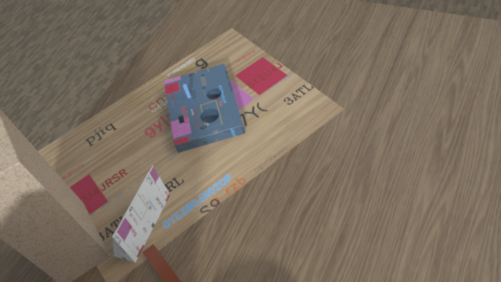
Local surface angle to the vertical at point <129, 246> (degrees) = 0
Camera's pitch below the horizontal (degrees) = 51
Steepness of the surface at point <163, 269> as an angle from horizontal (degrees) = 0
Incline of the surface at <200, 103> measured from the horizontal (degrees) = 0
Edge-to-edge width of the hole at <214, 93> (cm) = 2.1
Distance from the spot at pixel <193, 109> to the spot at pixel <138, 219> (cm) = 18.5
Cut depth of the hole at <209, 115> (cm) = 1.5
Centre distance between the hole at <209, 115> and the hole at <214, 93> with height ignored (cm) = 4.0
